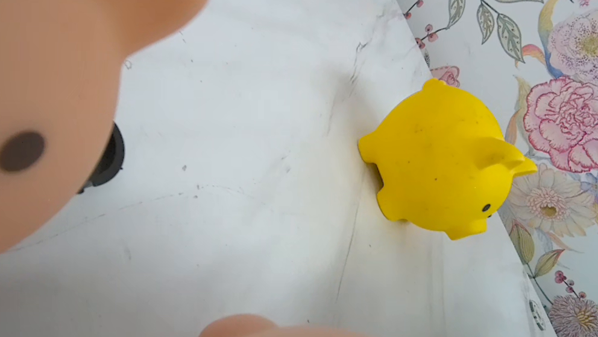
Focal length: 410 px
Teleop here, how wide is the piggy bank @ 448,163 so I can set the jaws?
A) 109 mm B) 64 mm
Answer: A
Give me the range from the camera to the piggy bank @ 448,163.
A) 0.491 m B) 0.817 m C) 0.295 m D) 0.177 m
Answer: C
